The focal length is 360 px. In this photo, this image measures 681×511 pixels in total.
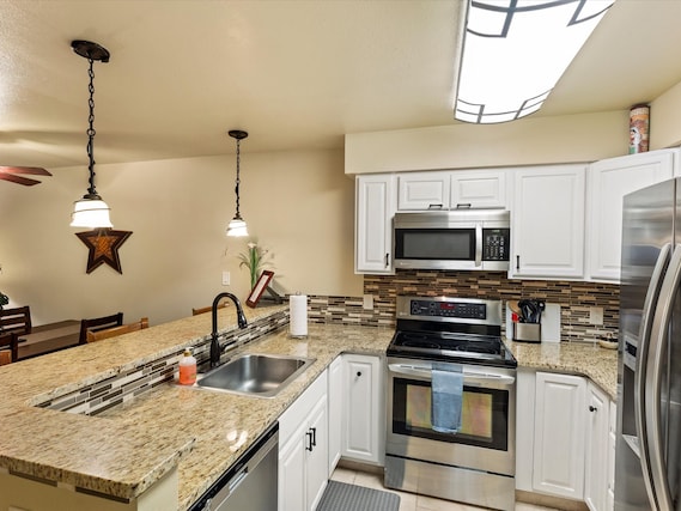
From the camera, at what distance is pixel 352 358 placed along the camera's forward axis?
8.04ft

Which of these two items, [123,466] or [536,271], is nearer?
[123,466]

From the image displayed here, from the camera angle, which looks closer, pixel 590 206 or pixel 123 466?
pixel 123 466

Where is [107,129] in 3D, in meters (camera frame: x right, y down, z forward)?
(-1.78, -0.96, 2.69)

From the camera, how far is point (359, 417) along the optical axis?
2453mm

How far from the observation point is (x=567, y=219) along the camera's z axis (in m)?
2.38

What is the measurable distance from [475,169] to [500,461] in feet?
6.06

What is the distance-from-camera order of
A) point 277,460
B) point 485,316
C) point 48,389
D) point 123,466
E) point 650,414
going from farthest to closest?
point 485,316
point 277,460
point 48,389
point 650,414
point 123,466

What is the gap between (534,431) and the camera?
2.18m

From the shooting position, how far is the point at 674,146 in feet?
6.68

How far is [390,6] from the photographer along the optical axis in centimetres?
132

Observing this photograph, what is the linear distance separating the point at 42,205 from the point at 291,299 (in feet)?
11.5

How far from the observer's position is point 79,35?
4.79 feet

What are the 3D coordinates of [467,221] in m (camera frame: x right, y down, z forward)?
(0.85, -0.23, 2.50)

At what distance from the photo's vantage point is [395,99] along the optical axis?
2138mm

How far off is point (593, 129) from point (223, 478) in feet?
8.99

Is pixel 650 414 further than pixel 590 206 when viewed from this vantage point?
No

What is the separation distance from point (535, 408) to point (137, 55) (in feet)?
9.22

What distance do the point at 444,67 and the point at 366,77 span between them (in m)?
0.38

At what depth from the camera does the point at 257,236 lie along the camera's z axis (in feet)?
11.0

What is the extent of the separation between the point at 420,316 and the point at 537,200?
3.74 feet

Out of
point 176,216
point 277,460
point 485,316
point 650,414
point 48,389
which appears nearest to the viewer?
point 650,414

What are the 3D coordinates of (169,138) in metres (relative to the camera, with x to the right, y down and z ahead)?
(-1.39, -0.95, 2.89)
